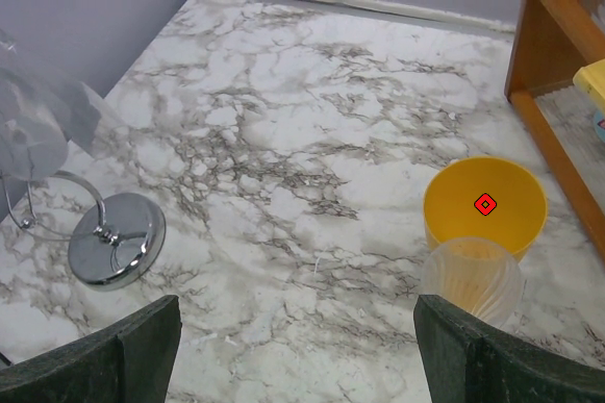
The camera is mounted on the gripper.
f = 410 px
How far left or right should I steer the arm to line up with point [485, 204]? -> Maybe 14.2 centimeters to the right.
